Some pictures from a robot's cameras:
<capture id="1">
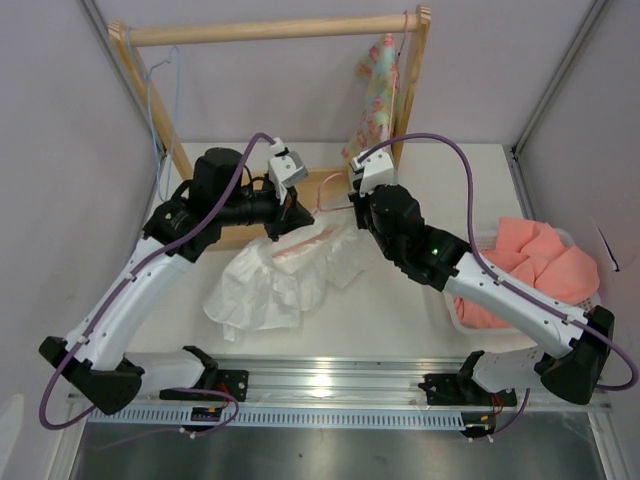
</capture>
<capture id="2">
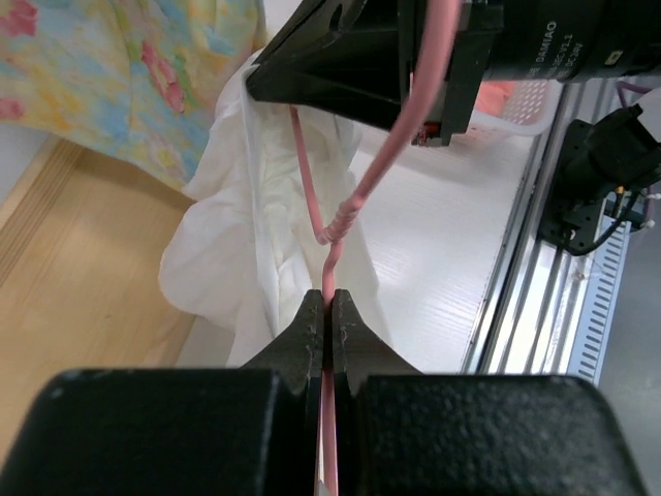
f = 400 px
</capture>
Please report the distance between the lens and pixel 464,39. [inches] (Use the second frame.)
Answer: 4.7
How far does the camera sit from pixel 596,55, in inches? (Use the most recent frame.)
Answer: 5.6
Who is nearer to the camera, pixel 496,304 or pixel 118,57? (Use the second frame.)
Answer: pixel 118,57
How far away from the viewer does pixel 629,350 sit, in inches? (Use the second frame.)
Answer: 19.1
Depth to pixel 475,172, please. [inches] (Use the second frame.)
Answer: 21.6
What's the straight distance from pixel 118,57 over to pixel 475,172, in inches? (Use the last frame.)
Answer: 17.2
